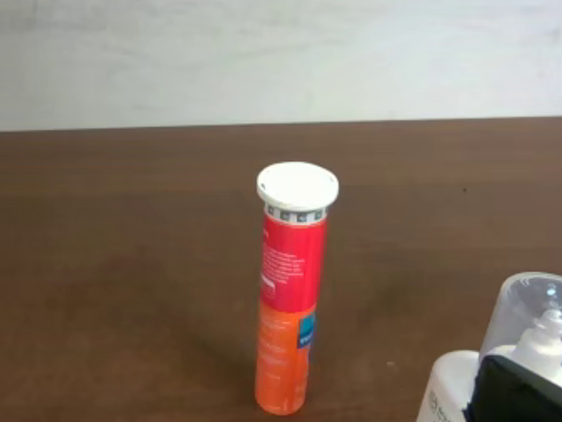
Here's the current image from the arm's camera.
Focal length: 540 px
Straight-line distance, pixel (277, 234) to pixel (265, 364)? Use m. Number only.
0.085
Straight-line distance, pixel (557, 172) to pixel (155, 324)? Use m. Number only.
0.428
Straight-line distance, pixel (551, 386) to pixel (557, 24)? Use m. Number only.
0.659
